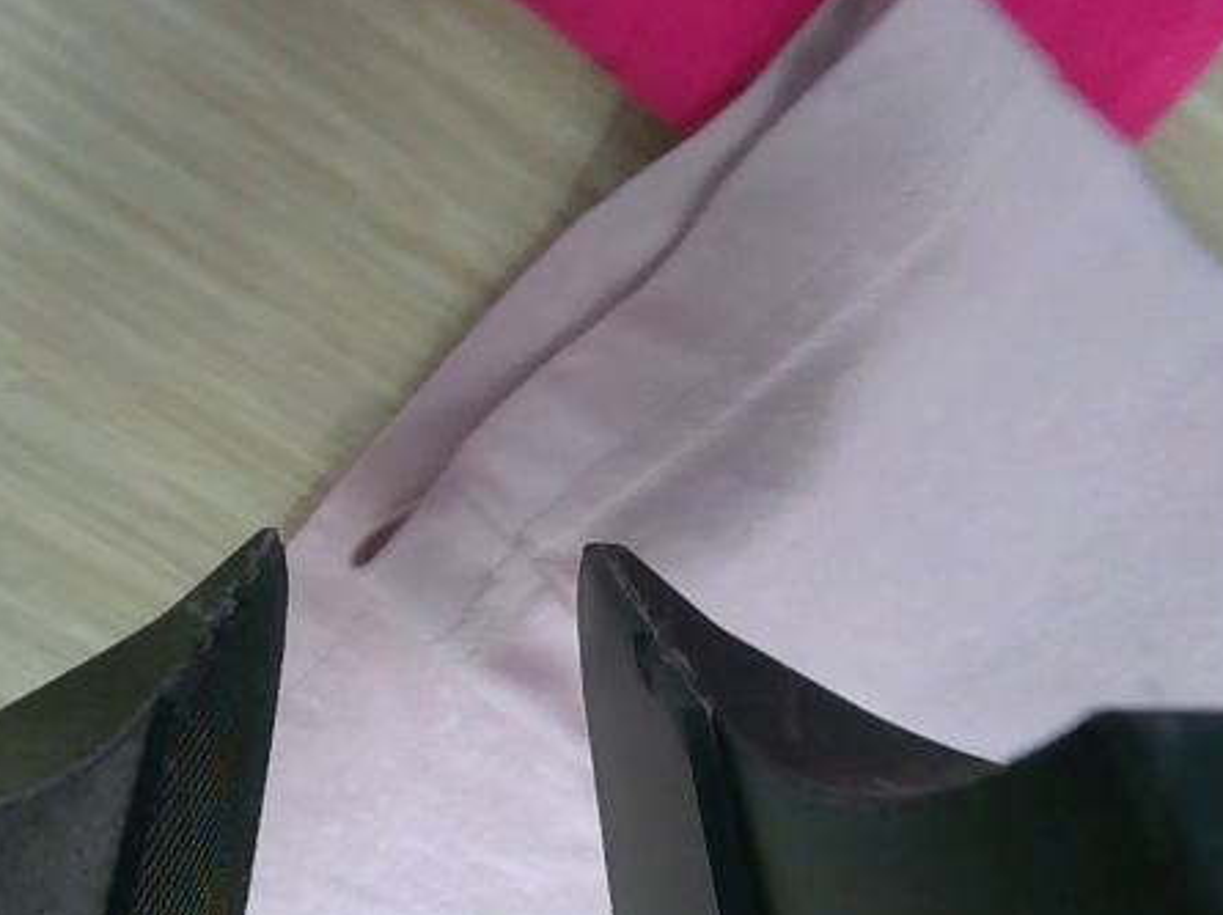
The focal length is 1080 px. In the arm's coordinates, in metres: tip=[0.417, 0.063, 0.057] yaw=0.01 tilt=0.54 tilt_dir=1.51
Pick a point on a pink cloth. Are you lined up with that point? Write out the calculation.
Pink cloth: at (891, 364)
Spot straight below the gripper: (432, 459)
Error right in the picture ≈ 0.079 m
Error up in the picture ≈ 0.016 m
Picture right, in the arm's axes = (cos(yaw), sin(yaw)) = (cos(0.01), sin(0.01)) = (1.000, 0.010)
Picture up, in the arm's axes = (-sin(yaw), cos(yaw)) = (-0.010, 1.000)
Move = error right · picture right + error up · picture up = 0.079 · (1.000, 0.010) + 0.016 · (-0.010, 1.000) = (0.079, 0.017) m
Goal = tip + move = (0.417, 0.063) + (0.079, 0.017) = (0.496, 0.080) m
Distance to move = √(0.079² + 0.017²) = 0.081 m
Lined up (within 0.02 m)? 0.081 ≥ 0.02, so no
